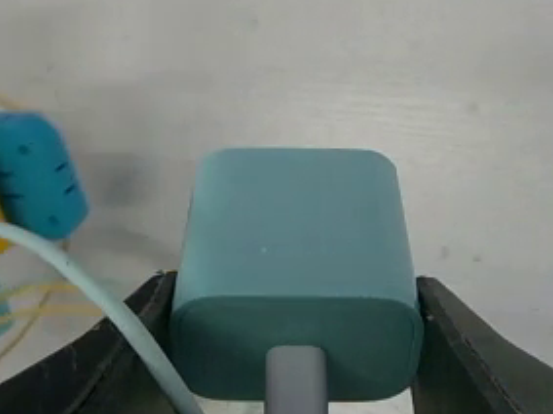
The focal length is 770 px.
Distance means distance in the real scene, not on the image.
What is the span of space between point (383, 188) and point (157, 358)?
0.05 m

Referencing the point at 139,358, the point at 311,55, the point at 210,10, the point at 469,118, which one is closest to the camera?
the point at 139,358

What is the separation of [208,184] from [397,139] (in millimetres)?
220

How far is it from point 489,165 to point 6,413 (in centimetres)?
27.6

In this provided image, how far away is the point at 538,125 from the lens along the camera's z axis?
31.7 centimetres

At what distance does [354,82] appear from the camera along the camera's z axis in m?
0.37

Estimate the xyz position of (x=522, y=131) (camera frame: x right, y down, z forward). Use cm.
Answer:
(10.4, -3.2, 32.0)

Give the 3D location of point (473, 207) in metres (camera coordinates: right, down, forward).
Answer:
(0.086, 0.000, 0.331)

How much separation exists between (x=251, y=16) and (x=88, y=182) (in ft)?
0.47

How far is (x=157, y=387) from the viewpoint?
11.8 centimetres

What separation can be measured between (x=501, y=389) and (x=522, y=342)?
0.24m

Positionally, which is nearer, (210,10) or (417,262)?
(417,262)

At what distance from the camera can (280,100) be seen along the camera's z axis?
1.282 ft

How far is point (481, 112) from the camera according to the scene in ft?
1.08

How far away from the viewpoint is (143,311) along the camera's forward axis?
121mm

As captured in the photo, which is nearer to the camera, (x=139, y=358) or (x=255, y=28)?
(x=139, y=358)

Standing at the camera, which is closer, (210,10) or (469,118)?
(469,118)

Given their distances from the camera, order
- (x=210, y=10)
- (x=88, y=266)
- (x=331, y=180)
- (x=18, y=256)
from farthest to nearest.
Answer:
(x=18, y=256) > (x=88, y=266) > (x=210, y=10) > (x=331, y=180)

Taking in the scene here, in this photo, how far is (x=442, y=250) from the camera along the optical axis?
33.7 cm

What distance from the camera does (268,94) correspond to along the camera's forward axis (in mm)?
395

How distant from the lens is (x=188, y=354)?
131 mm

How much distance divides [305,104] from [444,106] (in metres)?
0.07

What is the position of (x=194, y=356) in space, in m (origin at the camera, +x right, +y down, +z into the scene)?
(-0.014, 0.025, 0.131)
